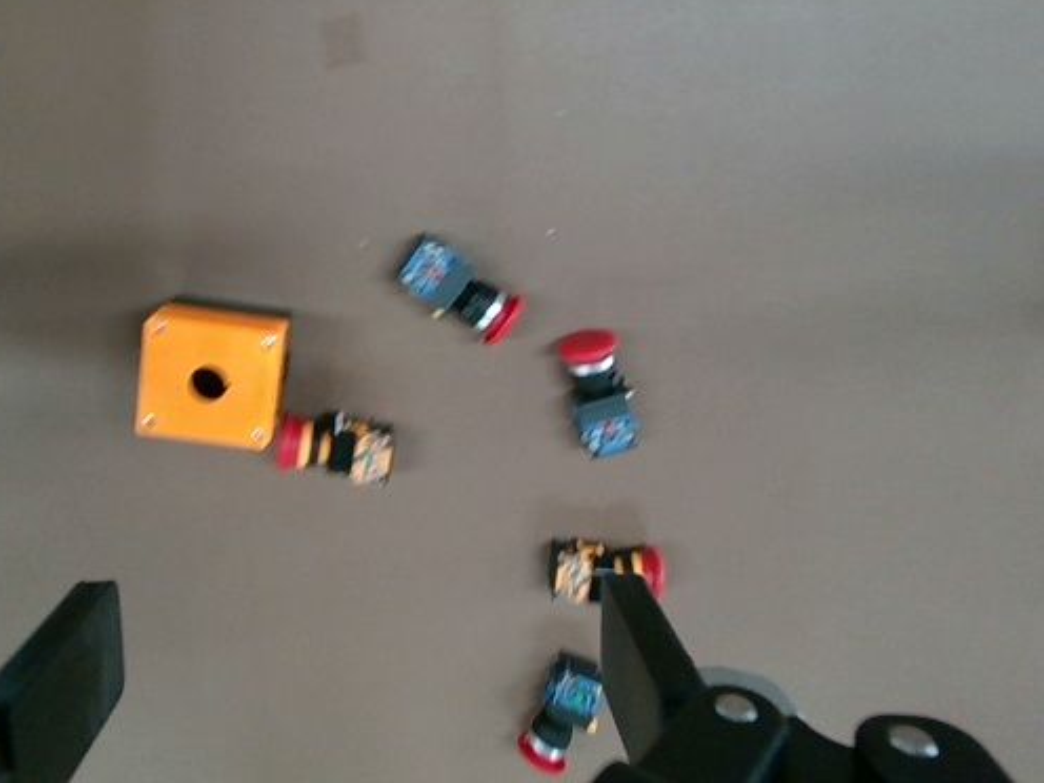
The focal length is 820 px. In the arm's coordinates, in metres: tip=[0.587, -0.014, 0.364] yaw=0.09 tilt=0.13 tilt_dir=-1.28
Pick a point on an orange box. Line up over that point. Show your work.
Orange box: pixel (211, 363)
Spot straight below the gripper: (385, 262)
Gap right in the image ≈ -0.100 m
Gap up in the image ≈ -0.045 m
Image right, in the arm's axes = (cos(yaw), sin(yaw)) = (cos(0.09), sin(0.09)) = (0.996, 0.090)
Image up, in the arm's axes = (-sin(yaw), cos(yaw)) = (-0.090, 0.996)
Move = gap right × image right + gap up × image up = -0.100 × (0.996, 0.090) + (-0.045) × (-0.090, 0.996) = (-0.096, -0.054) m
New position = tip + move = (0.587, -0.014) + (-0.096, -0.054) = (0.491, -0.068) m
Distance to move = √((-0.096)² + (-0.054)²) = 0.110 m
Lined up already (within 0.02 m)? 0.110 ≥ 0.02, so no
